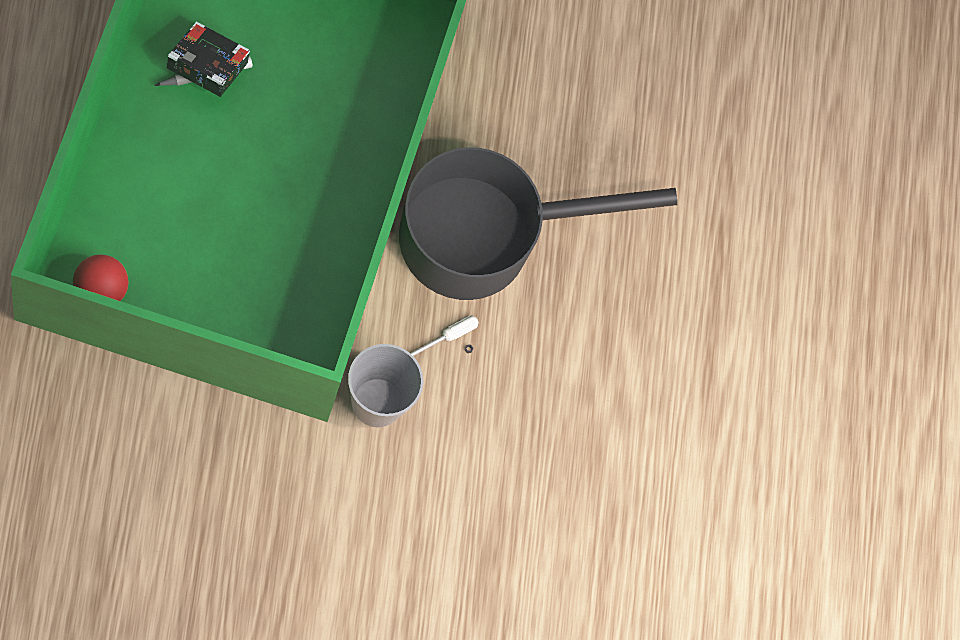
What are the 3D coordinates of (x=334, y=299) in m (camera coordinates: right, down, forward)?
(-0.180, -0.025, 3.326)

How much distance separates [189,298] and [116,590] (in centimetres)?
37.4

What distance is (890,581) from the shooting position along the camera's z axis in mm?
3318

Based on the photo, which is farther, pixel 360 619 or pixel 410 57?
pixel 410 57

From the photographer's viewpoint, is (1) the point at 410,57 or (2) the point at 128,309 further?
(1) the point at 410,57

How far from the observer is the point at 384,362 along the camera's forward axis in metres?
3.258

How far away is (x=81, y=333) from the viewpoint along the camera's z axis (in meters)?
3.234

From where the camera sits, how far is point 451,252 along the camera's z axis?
132.51 inches

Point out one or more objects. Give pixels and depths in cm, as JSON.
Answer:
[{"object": "box", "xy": [208, 59], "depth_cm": 334.6}, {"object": "screwdriver", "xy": [452, 332], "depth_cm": 332.0}]

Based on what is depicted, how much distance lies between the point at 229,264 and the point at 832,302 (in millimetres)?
767

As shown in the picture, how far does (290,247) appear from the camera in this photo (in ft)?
10.954

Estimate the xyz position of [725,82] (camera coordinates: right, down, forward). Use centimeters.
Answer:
(32.0, -30.9, 349.7)

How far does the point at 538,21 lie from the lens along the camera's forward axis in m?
3.486

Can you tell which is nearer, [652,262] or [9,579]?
[9,579]

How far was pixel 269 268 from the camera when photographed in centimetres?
332.6

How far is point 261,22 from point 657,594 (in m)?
0.883

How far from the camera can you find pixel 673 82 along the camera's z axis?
348.7 centimetres

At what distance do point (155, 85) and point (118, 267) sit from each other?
0.878 ft
